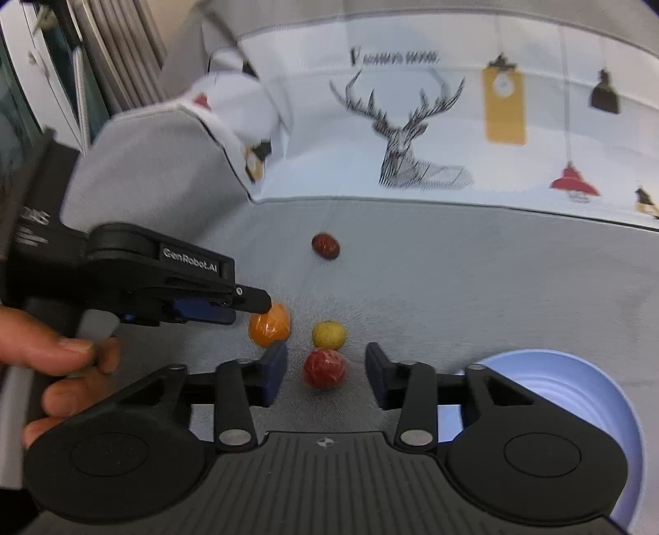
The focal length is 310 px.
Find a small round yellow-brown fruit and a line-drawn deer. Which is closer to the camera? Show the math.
Small round yellow-brown fruit: pixel (328, 335), depth ~ 24.1 cm
Line-drawn deer: pixel (401, 170), depth ~ 39.3 cm
Depths: 24.1 < 39.3
Closer: small round yellow-brown fruit
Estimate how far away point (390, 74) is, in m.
0.367
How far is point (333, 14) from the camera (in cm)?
33.3
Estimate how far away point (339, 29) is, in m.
0.345
